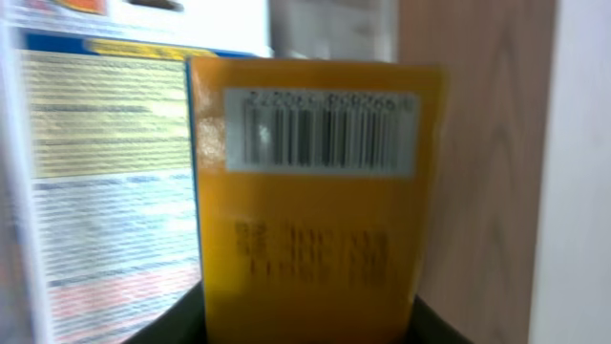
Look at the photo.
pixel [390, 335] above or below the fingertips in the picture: below
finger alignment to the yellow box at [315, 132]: 0.3 centimetres to the right; 5.5 centimetres up
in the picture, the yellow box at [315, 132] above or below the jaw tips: above
